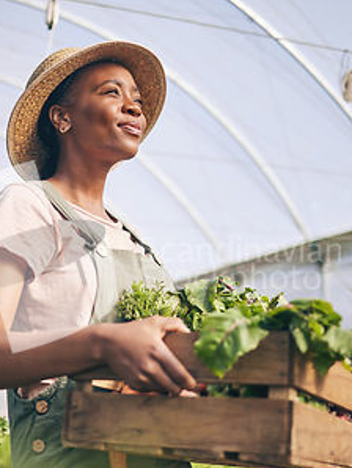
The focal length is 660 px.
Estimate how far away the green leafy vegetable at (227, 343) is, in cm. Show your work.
Endpoints: (203, 362), (258, 316)
Physical span ≈ 10.2 cm
Span in pixels = √((258 − 203)² + (362 − 316)²) = 72 px
Depth = focal length × physical span ÷ span in pixels = 660 × 10.2 ÷ 72 = 93.5 cm
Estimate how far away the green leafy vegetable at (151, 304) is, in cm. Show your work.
Endpoints: (115, 307), (179, 300)
Physical span ≈ 12.2 cm
Span in pixels = √((179 − 115)² + (307 − 300)²) = 64 px
Depth = focal length × physical span ÷ span in pixels = 660 × 12.2 ÷ 64 = 125.8 cm
